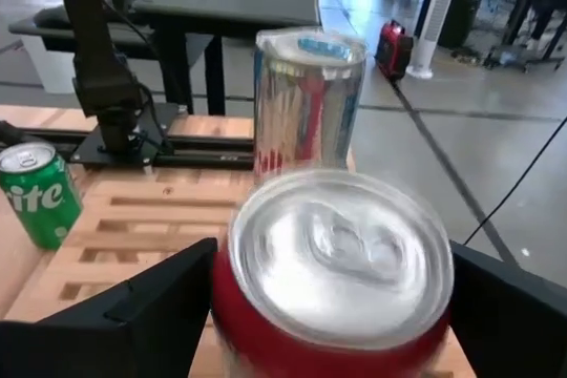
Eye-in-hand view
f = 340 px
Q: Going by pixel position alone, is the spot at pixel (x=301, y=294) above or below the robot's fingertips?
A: Below
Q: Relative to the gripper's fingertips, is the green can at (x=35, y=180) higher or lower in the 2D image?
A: Higher
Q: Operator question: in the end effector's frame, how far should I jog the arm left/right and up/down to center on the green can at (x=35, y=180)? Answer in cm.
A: Left by 28.4 centimetres, then down by 5.7 centimetres
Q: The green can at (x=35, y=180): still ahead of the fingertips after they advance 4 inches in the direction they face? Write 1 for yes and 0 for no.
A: 1
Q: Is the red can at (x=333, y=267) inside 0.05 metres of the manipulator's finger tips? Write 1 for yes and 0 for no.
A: 1
